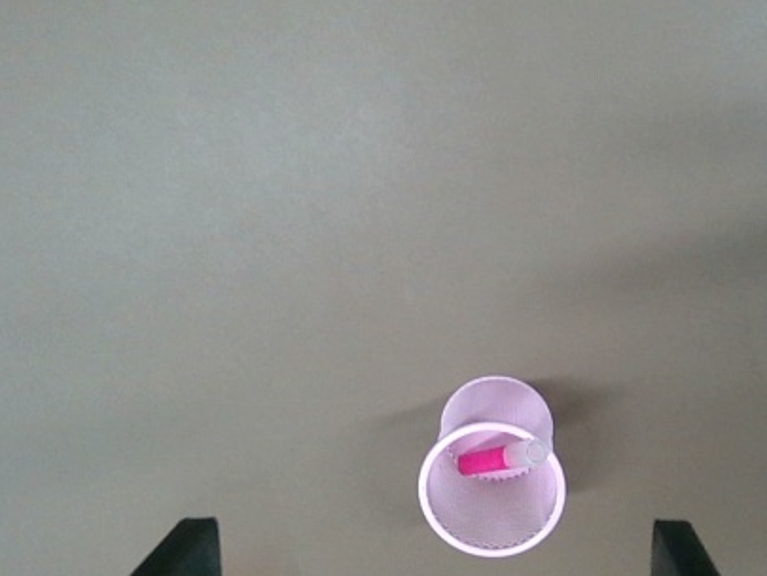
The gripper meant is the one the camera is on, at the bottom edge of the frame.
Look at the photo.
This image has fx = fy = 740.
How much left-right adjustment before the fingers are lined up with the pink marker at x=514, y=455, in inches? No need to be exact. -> Right 1 inch.
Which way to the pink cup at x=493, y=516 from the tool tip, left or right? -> Right.
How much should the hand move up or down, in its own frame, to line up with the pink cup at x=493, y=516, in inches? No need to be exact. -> It's 5 inches down in the gripper's frame.
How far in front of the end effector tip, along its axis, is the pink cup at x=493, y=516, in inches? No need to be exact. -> Approximately 13 inches.
